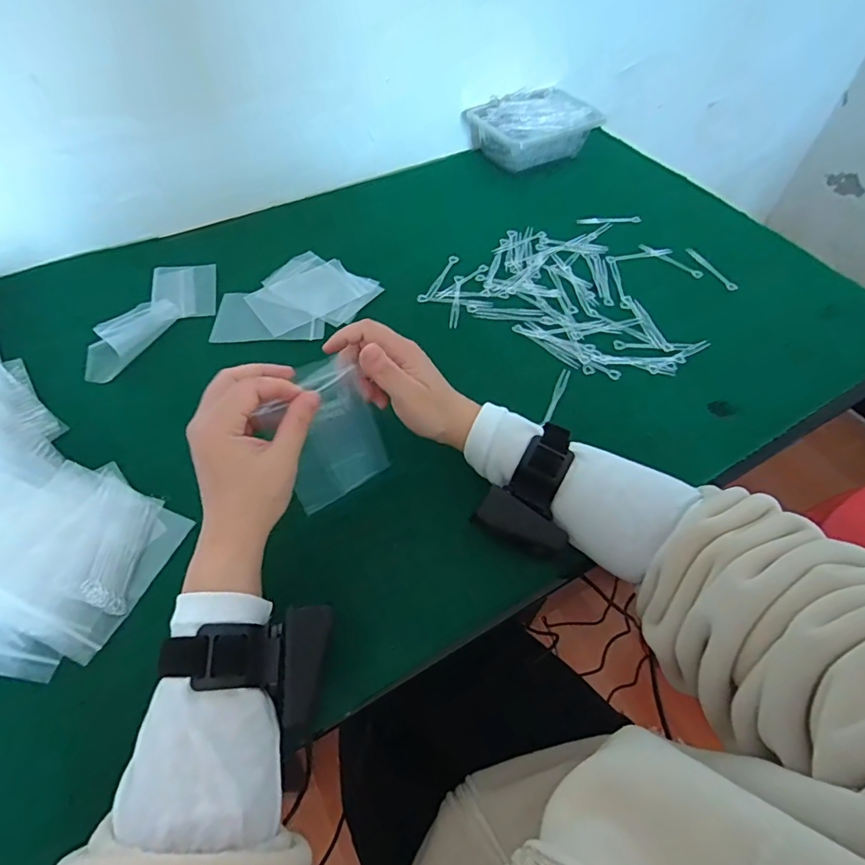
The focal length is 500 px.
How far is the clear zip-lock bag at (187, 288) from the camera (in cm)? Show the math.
Endpoints: (151, 291), (216, 291)
Actual size ~ 7.5 cm
Size in the image = 216 - 151 = 65 px
Distance = focal length * actual size / size in the image = 500 * 7.5 / 65 = 57.7 cm
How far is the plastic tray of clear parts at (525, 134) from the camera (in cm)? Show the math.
Endpoints: (473, 146), (599, 111)
Actual size ~ 19.9 cm
Size in the image = sqrt((599 - 473)**2 + (146 - 111)**2) = 131 px
Distance = focal length * actual size / size in the image = 500 * 19.9 / 131 = 76.0 cm
